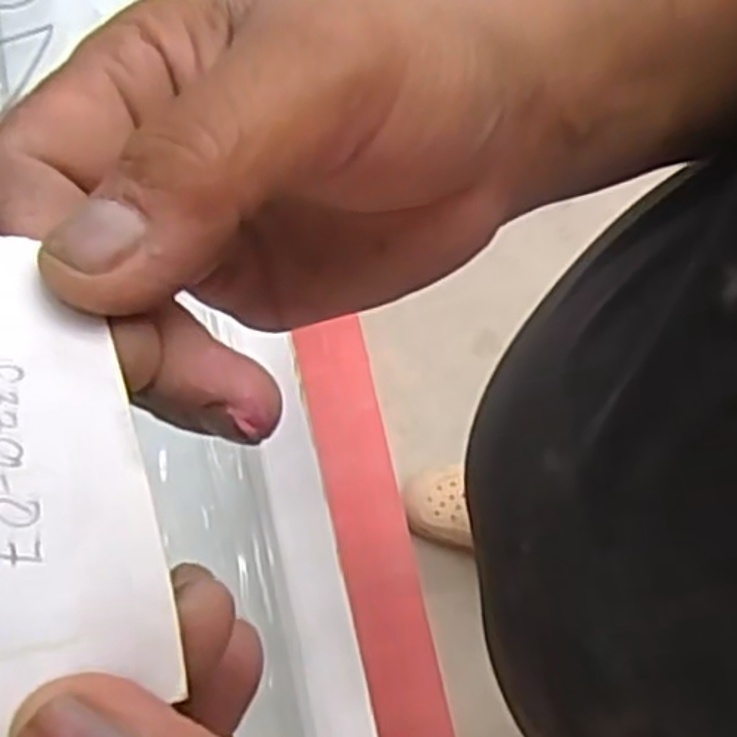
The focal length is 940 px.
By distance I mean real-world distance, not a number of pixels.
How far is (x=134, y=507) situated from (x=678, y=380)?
7.57 inches

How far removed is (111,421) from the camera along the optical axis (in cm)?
14.6

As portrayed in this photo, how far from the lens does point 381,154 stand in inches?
6.85

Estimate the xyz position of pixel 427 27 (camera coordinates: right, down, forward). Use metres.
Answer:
(0.011, -0.064, 0.178)

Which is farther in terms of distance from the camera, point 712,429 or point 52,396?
point 712,429

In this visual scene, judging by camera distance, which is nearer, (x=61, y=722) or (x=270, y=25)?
(x=61, y=722)

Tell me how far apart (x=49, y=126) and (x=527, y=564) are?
0.755 ft

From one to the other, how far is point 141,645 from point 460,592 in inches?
53.05

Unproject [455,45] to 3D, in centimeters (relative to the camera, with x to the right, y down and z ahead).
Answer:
(1.7, -6.2, 18.0)

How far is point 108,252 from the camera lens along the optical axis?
14.9 cm

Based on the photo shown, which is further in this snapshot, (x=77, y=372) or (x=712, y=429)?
(x=712, y=429)

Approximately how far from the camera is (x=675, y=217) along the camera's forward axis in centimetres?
33.1

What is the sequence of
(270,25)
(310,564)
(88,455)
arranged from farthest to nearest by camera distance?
1. (310,564)
2. (270,25)
3. (88,455)

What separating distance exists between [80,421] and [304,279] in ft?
0.297

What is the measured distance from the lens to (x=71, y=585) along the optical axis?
134mm

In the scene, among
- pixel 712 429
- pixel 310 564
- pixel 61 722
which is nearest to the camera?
pixel 61 722

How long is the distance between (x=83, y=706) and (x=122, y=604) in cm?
1.8

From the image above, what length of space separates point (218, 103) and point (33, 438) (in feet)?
0.202

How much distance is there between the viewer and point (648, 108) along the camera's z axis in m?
0.276

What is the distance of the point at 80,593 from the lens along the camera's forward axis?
135mm

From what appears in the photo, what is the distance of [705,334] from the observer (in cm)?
28.0

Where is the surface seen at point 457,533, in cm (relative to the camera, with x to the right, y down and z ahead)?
(13.1, 24.1, 137.7)

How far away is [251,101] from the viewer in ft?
0.512
